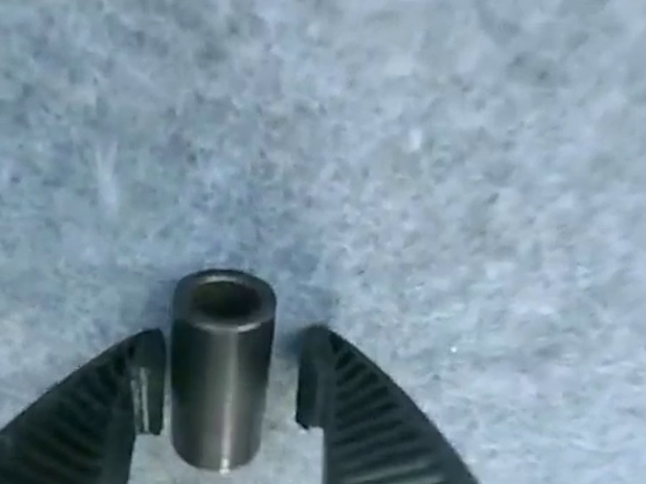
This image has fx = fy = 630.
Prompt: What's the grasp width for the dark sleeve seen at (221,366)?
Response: 0.017 metres.

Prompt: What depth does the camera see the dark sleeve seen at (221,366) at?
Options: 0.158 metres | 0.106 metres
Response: 0.106 metres

